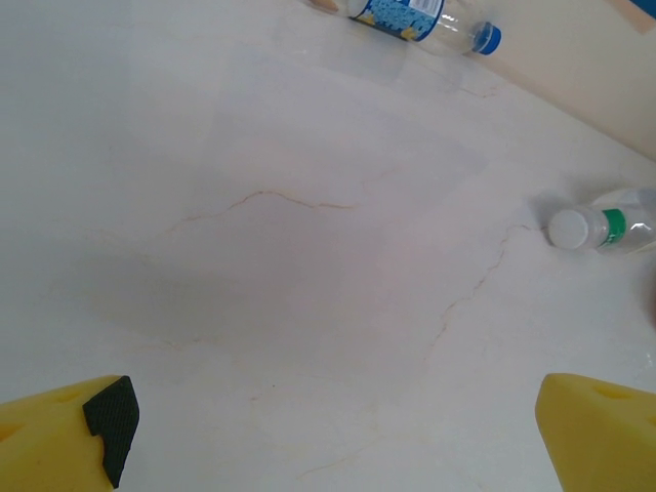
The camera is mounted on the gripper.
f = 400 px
**Question:** In the camera view, does sliding the white cap at (575, 228) toward the bottle at (443, 26) mean moving it right or left?
**Answer:** Left.

**Question:** If a flashlight at the bottle at (443, 26) were aimed straight at the white cap at (575, 228), which way across the photo would its beam point, left or right?
**Answer:** Right.

